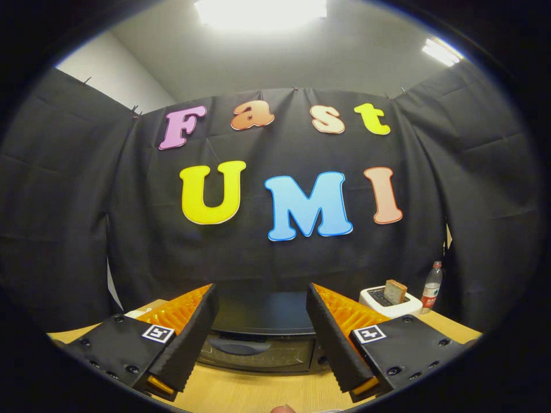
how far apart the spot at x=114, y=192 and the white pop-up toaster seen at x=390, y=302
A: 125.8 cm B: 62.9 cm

A: 125.8 cm

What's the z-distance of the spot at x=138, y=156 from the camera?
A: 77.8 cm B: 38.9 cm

A: 77.8 cm

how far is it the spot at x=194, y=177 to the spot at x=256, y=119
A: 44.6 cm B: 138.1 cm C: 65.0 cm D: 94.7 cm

A: 44.6 cm

